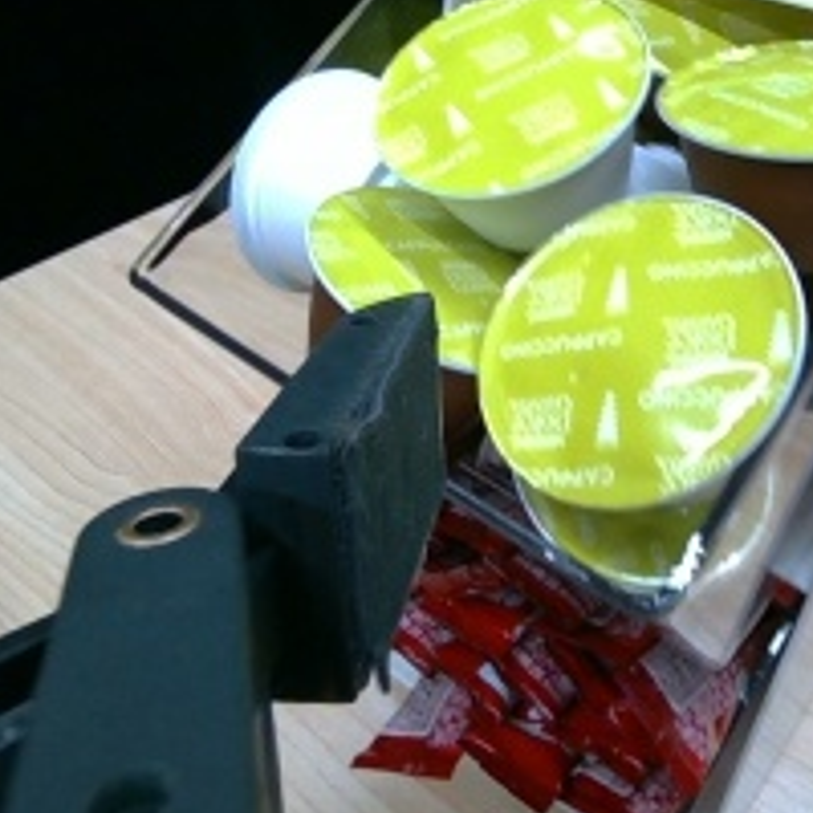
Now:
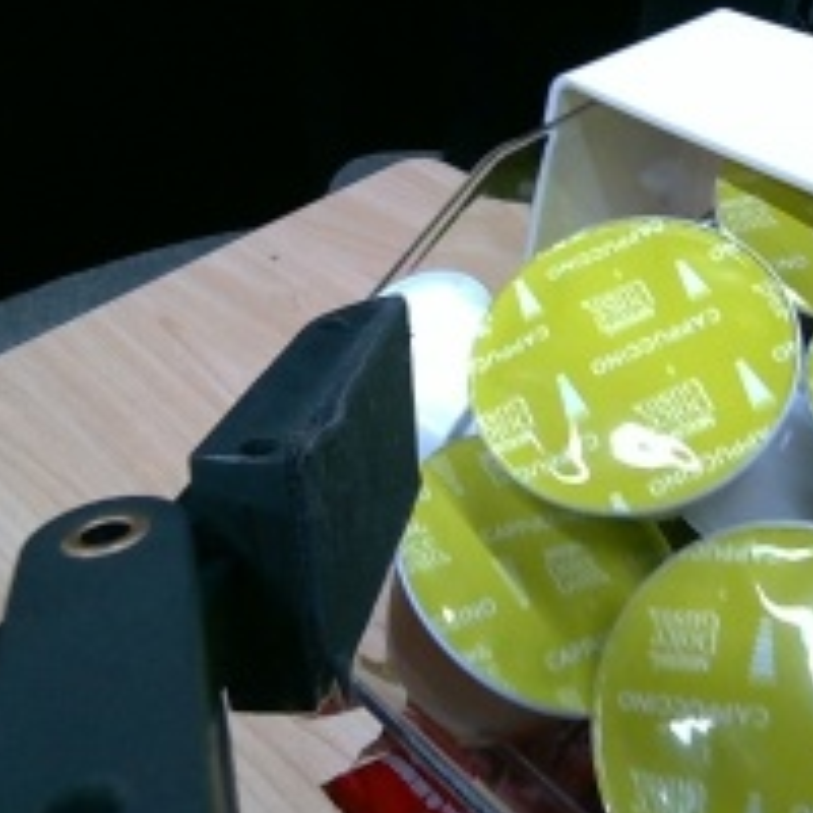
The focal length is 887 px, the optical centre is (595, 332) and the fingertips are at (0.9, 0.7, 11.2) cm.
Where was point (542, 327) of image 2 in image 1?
[434, 74]
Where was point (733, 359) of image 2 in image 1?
[594, 77]
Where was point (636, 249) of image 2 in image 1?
[514, 12]
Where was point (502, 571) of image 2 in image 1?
[402, 268]
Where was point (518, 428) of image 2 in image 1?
[412, 147]
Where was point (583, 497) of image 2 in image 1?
[466, 186]
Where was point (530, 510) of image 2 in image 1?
[428, 234]
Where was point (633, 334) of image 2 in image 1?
[510, 69]
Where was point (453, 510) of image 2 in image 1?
[360, 228]
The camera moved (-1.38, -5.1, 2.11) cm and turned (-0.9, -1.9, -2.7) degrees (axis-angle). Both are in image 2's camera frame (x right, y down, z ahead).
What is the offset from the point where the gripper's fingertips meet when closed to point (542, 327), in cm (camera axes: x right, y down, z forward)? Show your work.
Same point in image 1: (434, 74)
Lens distortion: small
Without the rotation = (434, 74) rotated by (0.9, 1.9, 2.7) degrees = (476, 54)
Parallax in y = 54 - 327 = -273 px
Pixels from centre = 54 - 332 = -278 px
Depth = (focal length * move down - pixels from centre * move ahead) / parallax = (887 * (-5.1) - (-278) * 2.11) / (-273) = (-4523.7 - (-586.58)) / (-273) = -3937.12 / (-273) = 14.4 cm
Right of the camera = (x - centre x) * depth / focal length = (542 - 595) * 14.4 / 887 = -0.9 cm
Down from the camera = (y - centre y) * depth / focal length = (327 - 332) * 14.4 / 887 = -0.1 cm
Offset = (right, down, depth) - fingertips = (-0.9, -0.1, 14.4) - (0.9, 0.7, 11.2) = (-1.8, -0.8, 3.2) cm
Would closing now pinch that exact spot? no
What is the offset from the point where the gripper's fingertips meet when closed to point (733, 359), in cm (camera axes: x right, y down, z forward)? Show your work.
Same point in image 1: (594, 77)
Lens distortion: small
Without the rotation = (594, 77) rotated by (0.9, 1.9, 2.7) degrees = (636, 63)
Parallax in y = 63 - 359 = -296 px
Pixels from centre = 63 - 332 = -269 px
Depth = (focal length * move down - pixels from centre * move ahead) / parallax = (887 * (-5.1) - (-269) * 2.11) / (-296) = (-4523.7 - (-567.59)) / (-296) = -3956.11 / (-296) = 13.4 cm
Right of the camera = (x - centre x) * depth / focal length = (733 - 595) * 13.4 / 887 = 2.1 cm
Down from the camera = (y - centre y) * depth / focal length = (359 - 332) * 13.4 / 887 = 0.4 cm
Offset = (right, down, depth) - fingertips = (2.1, 0.4, 13.4) - (0.9, 0.7, 11.2) = (1.2, -0.3, 2.2) cm
Would closing now pinch that exact spot? no
